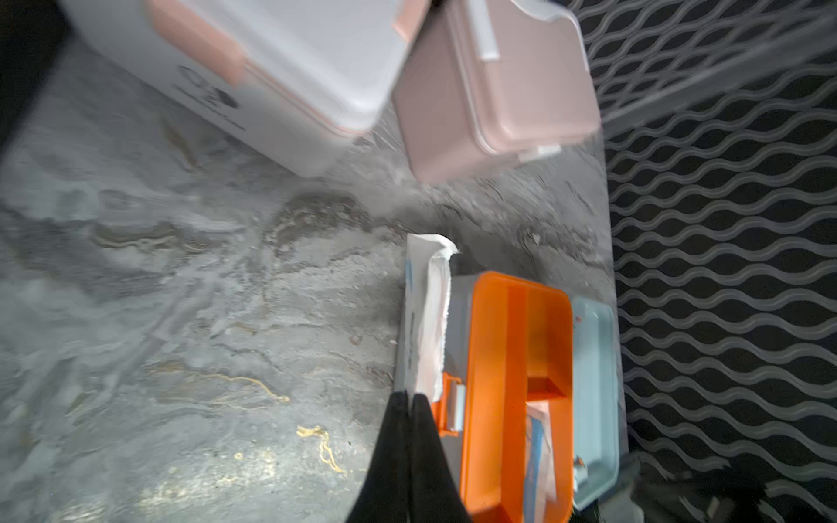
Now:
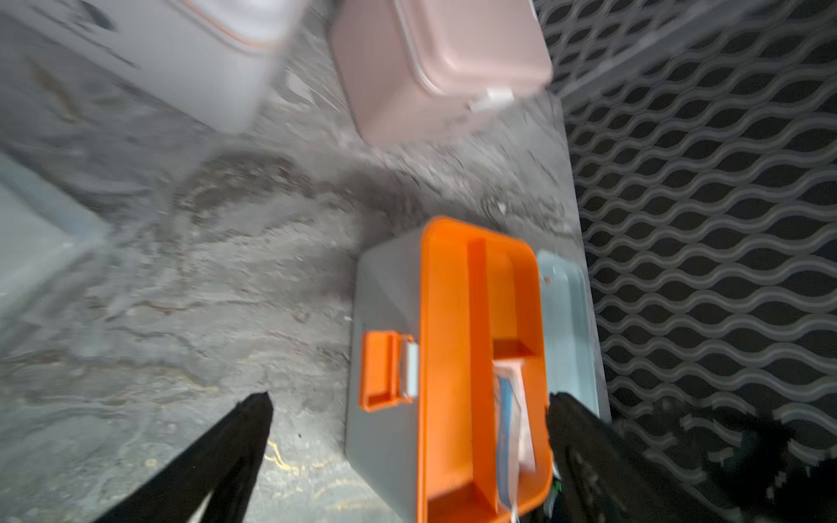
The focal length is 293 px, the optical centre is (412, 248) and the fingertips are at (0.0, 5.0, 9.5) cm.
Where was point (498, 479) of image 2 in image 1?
[525, 507]
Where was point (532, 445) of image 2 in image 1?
[555, 478]
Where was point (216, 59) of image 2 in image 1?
[316, 137]
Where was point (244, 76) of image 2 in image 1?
[334, 148]
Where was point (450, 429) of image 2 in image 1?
[484, 457]
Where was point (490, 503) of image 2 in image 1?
out of view
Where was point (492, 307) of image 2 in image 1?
[527, 349]
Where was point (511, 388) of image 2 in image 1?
[542, 429]
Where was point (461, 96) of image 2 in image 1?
[512, 151]
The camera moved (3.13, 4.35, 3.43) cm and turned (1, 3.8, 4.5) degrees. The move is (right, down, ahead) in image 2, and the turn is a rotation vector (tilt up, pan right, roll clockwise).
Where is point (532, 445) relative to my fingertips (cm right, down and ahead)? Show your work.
Same point in image 1: (555, 478)
Lens distortion: small, but non-square pixels can throw off triangulation
Estimated depth ≈ 28.3 cm
Right of the camera ≈ 11.7 cm
Down from the camera ≈ 17.9 cm
Offset = (right, down, depth) − fingertips = (11.7, 17.9, 28.3) − (0.0, 5.0, 9.5) = (11.7, 12.9, 18.8) cm
Would closing now pinch that exact spot? no
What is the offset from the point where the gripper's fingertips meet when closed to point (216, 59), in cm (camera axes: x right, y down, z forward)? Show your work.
Same point in image 1: (316, 137)
Lens distortion: small
Corrected for the turn = (316, 137) rotated by (-1, -3.8, -4.5) degrees = (286, 149)
Parallax in y = 149 − 59 = 90 px
Pixels from centre = 149 − 248 = -99 px
Depth = (focal length × move down − pixels from centre × move ahead) / parallax = (293 × 4.35 − (-99) × 3.43) / 90 = (1274.55 − (-339.57)) / 90 = 1614.12 / 90 = 17.9 cm
Right of the camera ≈ -12.0 cm
Down from the camera ≈ -10.8 cm
Offset = (right, down, depth) − fingertips = (-12.0, -10.8, 17.9) − (0.0, 5.0, 9.5) = (-12.0, -15.8, 8.4) cm
Would closing now pinch that exact spot? no
